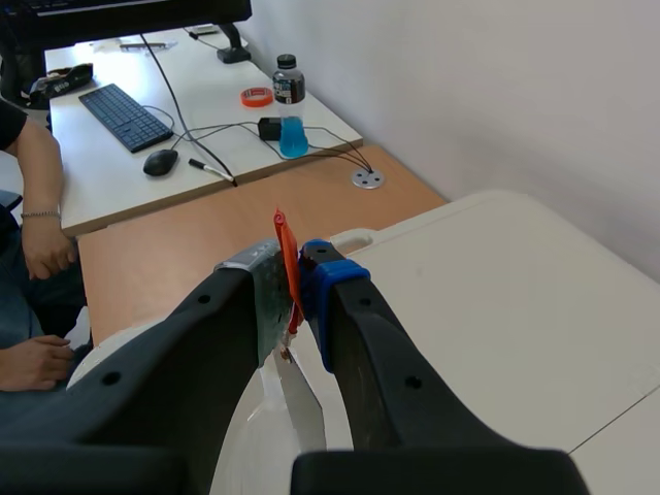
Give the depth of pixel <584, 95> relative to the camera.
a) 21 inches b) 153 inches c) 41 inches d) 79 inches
a) 21 inches

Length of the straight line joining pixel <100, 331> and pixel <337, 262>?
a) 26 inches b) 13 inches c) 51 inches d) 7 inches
a) 26 inches

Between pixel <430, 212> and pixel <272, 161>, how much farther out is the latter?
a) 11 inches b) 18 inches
b) 18 inches

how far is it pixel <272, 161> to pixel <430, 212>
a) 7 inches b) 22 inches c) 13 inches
b) 22 inches

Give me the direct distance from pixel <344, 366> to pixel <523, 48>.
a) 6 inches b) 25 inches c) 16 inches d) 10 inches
b) 25 inches

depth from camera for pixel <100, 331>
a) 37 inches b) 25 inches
b) 25 inches

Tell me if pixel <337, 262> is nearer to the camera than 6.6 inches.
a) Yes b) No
a) Yes

